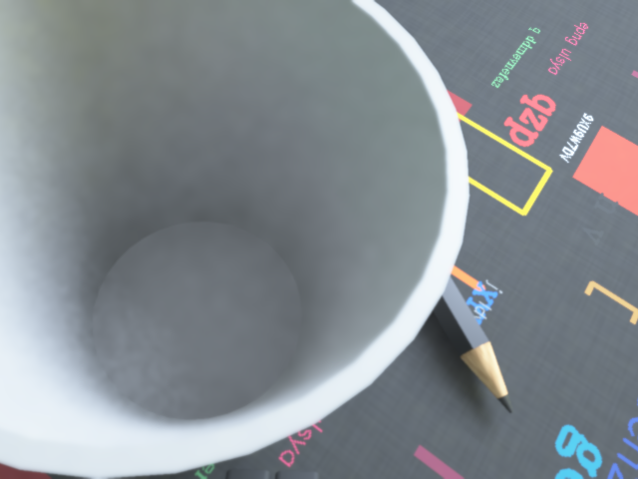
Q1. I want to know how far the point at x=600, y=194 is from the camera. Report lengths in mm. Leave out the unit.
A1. 188

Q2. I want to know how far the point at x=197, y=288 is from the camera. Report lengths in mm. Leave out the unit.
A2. 148

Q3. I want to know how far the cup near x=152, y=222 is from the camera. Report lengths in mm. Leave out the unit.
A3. 150

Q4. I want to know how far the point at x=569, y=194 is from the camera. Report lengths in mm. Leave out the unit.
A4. 186

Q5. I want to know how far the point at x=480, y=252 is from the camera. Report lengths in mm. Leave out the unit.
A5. 171

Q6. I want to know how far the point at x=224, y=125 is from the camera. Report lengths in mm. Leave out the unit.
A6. 127

